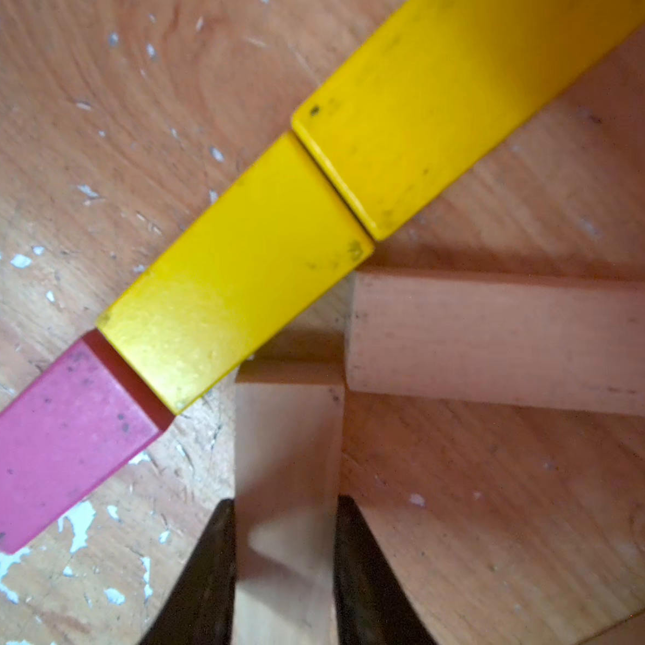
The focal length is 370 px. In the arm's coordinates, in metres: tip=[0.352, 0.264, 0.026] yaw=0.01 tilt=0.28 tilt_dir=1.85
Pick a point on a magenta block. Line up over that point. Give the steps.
Magenta block: pixel (45, 450)
Going straight down, the gripper lands at: (289, 519)
Gap right in the picture ≈ -0.060 m
Gap up in the picture ≈ 0.020 m
Picture right, in the arm's axes = (cos(yaw), sin(yaw)) = (cos(0.01), sin(0.01)) = (1.000, 0.010)
Picture up, in the arm's axes = (-sin(yaw), cos(yaw)) = (-0.010, 1.000)
Move = gap right * picture right + gap up * picture up = -0.060 * (1.000, 0.010) + 0.020 * (-0.010, 1.000) = (-0.060, 0.019) m
Goal = tip + move = (0.352, 0.264) + (-0.060, 0.019) = (0.292, 0.283) m
Length of the move = sqrt((-0.060)^2 + 0.019^2) = 0.063 m
Lined up already (within 0.02 m)? 0.063 >= 0.02, so no
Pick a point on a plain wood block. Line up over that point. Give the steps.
Plain wood block: pixel (287, 439)
Going straight down, the gripper lands at: (289, 519)
Gap right in the picture ≈ -0.001 m
Gap up in the picture ≈ 0.025 m
Picture right, in the arm's axes = (cos(yaw), sin(yaw)) = (cos(0.01), sin(0.01)) = (1.000, 0.010)
Picture up, in the arm's axes = (-sin(yaw), cos(yaw)) = (-0.010, 1.000)
Move = gap right * picture right + gap up * picture up = -0.001 * (1.000, 0.010) + 0.025 * (-0.010, 1.000) = (-0.001, 0.025) m
Goal = tip + move = (0.352, 0.264) + (-0.001, 0.025) = (0.351, 0.289) m
Length of the move = sqrt((-0.001)^2 + 0.025^2) = 0.025 m
Lined up already (within 0.02 m)? 0.025 >= 0.02, so no
